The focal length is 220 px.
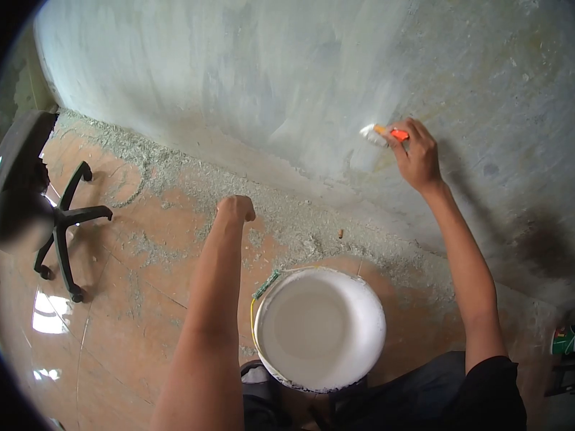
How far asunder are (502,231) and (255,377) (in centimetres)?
86.1

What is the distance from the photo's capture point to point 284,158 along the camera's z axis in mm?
607

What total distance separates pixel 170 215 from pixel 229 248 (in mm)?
480

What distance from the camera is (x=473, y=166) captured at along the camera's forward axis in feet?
1.145

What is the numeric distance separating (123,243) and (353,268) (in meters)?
0.790

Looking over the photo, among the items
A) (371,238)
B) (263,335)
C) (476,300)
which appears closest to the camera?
(476,300)

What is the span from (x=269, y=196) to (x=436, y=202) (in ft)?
1.789

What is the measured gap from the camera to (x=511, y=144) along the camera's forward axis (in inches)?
9.91

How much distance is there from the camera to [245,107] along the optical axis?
1.583 feet

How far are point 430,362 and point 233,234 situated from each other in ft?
1.446

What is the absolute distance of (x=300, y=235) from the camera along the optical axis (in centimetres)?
70.1

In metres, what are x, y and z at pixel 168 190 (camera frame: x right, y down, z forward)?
(-0.427, -0.085, 0.706)

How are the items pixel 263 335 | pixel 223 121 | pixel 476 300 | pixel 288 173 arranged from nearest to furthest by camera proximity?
pixel 476 300, pixel 263 335, pixel 223 121, pixel 288 173

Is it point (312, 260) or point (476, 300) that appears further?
point (312, 260)

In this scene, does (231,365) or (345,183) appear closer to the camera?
(231,365)

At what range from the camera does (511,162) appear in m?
0.281

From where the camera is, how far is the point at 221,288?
0.245 metres

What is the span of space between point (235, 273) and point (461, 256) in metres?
0.341

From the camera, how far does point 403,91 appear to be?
30.2cm

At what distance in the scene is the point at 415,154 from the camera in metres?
0.259

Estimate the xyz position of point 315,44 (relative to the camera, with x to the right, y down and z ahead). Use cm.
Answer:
(3.9, -29.3, 29.3)

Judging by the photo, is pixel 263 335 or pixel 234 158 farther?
pixel 234 158

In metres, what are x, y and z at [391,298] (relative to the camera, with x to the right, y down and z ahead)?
(0.344, 0.286, 0.649)
